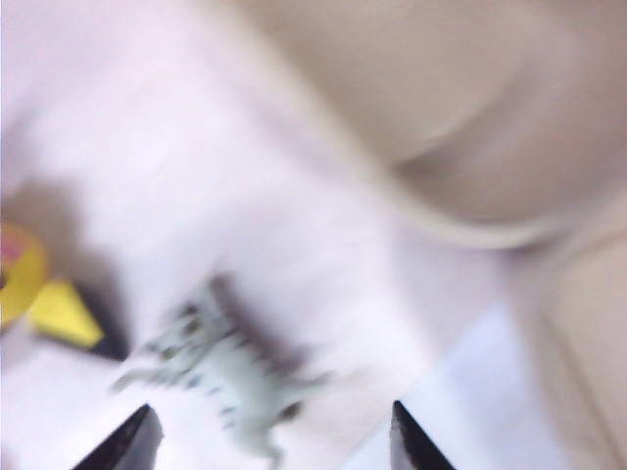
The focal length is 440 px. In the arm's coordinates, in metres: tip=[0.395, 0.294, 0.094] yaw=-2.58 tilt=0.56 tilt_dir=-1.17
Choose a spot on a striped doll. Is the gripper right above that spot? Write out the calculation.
Striped doll: at (230, 376)
Spot straight below the gripper: (278, 341)
Error right in the picture ≈ -0.017 m
Error up in the picture ≈ -0.012 m
Picture right, in the arm's axes = (cos(yaw), sin(yaw)) = (cos(-2.58), sin(-2.58)) = (-0.846, -0.533)
Picture up, in the arm's axes = (-sin(yaw), cos(yaw)) = (0.533, -0.846)
Move = error right × picture right + error up × picture up = -0.017 × (-0.846, -0.533) + (-0.012) × (0.533, -0.846) = (0.008, 0.019) m
Goal = tip + move = (0.395, 0.294) + (0.008, 0.019) = (0.403, 0.313) m
Distance to move = √(0.008² + 0.019²) = 0.021 m
Lined up (within 0.02 m)? 0.021 ≥ 0.02, so no
